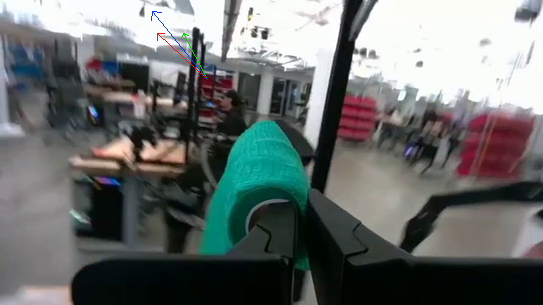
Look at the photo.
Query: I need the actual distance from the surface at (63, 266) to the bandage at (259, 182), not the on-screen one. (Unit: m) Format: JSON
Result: {"answer_m": 2.294}
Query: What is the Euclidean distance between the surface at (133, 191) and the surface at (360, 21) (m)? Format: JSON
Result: {"answer_m": 1.866}
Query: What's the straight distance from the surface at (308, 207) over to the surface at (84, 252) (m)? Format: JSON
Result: {"answer_m": 2.380}
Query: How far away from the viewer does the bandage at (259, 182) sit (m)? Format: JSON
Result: {"answer_m": 0.089}
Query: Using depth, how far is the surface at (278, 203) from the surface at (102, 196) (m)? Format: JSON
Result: {"answer_m": 2.261}
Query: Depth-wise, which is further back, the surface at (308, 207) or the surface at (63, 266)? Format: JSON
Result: {"answer": "surface at (63, 266)"}
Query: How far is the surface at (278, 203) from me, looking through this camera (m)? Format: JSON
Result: {"answer_m": 0.089}
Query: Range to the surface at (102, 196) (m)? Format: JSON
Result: {"answer_m": 1.962}
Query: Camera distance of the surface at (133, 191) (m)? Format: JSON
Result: {"answer_m": 1.920}
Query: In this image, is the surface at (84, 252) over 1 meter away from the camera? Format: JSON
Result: {"answer": true}
